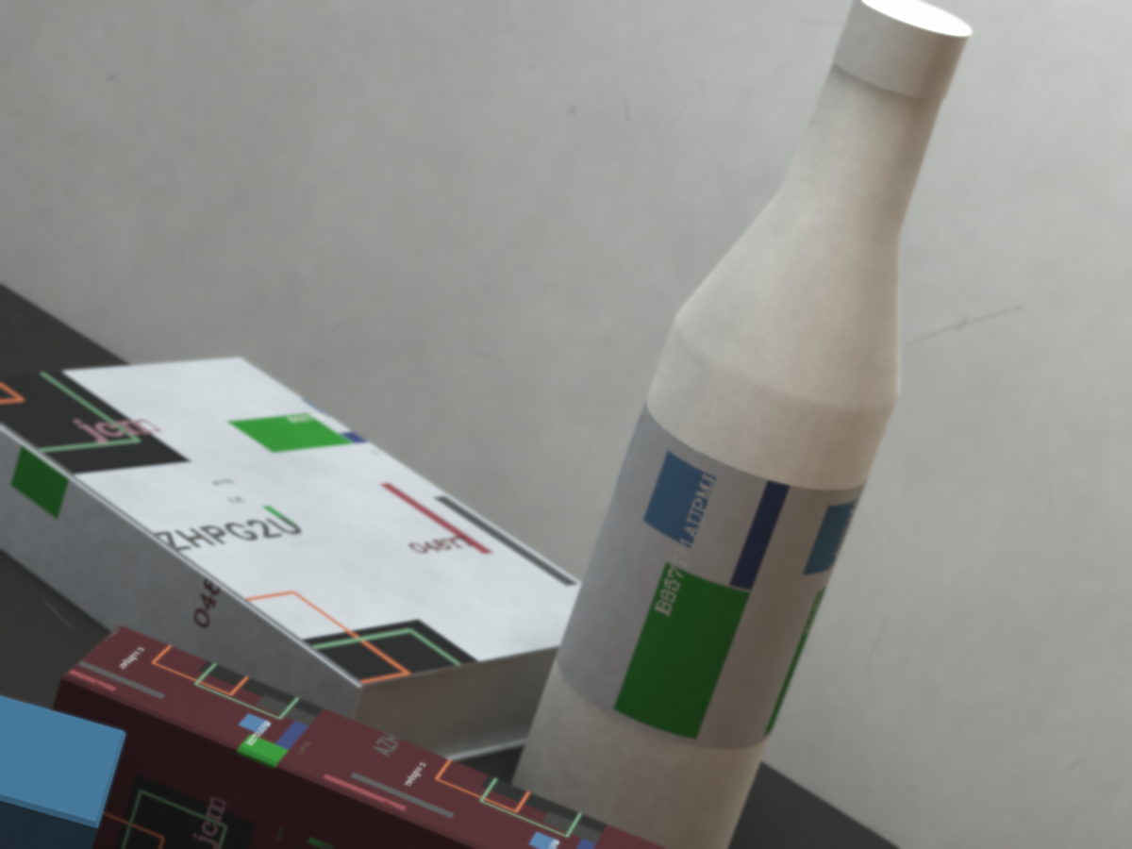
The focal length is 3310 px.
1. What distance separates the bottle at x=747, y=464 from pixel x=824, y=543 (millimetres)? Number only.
33
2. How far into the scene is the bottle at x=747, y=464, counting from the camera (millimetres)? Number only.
816
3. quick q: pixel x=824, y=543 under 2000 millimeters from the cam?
Yes.
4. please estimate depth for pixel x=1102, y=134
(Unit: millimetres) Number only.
1087
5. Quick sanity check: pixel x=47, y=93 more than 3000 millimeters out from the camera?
No.
